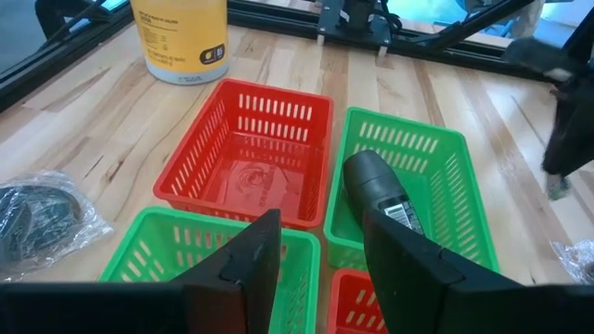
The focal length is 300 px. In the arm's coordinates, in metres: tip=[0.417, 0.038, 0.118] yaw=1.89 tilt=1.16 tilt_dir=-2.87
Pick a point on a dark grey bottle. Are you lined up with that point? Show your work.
Dark grey bottle: pixel (377, 186)
Going straight down, the gripper lands at: (304, 304)
Offset right in the image ≈ 0.062 m
Offset up in the image ≈ 0.103 m
Image right, in the arm's axes = (cos(yaw), sin(yaw)) = (cos(1.89), sin(1.89)) = (-0.314, 0.949)
Image up, in the arm's axes = (-sin(yaw), cos(yaw)) = (-0.949, -0.314)
Move = offset right × image right + offset up × image up = 0.062 × (-0.314, 0.949) + 0.103 × (-0.949, -0.314) = (-0.117, 0.026) m
New position = tip + move = (0.417, 0.038) + (-0.117, 0.026) = (0.300, 0.064) m
Length of the move = √((-0.117)² + 0.026²) = 0.120 m
Lined up (within 0.02 m)? 0.120 ≥ 0.02, so no
